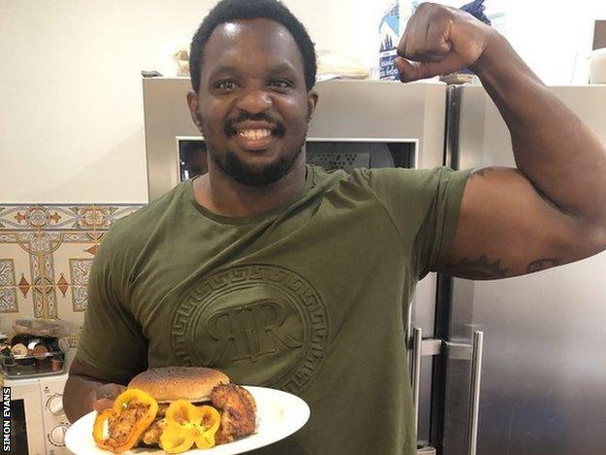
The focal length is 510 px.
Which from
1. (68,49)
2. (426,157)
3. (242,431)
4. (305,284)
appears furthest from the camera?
(68,49)

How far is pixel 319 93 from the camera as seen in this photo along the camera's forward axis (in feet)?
3.88

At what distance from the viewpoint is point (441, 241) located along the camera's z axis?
84cm

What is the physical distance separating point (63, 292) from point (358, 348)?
1.38 meters

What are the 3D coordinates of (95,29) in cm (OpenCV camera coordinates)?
(-70, -67, 171)

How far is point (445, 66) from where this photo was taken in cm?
80

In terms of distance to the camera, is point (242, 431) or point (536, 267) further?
point (536, 267)

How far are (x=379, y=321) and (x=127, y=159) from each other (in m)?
1.28

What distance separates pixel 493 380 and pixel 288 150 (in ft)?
2.87

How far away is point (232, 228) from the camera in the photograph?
0.87 meters

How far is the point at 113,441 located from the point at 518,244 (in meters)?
0.67

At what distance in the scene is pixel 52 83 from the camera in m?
1.72

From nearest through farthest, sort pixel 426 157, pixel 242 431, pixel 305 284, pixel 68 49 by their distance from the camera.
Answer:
pixel 242 431
pixel 305 284
pixel 426 157
pixel 68 49

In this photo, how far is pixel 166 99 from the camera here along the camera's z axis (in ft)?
3.76

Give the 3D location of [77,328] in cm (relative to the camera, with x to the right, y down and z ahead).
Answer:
(-80, 36, 179)

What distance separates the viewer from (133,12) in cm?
171

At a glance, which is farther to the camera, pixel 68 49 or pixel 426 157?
pixel 68 49

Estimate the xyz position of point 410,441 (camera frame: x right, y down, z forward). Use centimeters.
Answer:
(19, 37, 87)

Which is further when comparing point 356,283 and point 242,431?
point 356,283

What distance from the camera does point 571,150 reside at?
2.51 ft

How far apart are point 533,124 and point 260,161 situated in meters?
0.43

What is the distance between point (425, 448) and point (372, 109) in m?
0.90

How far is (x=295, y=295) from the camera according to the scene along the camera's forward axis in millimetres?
811
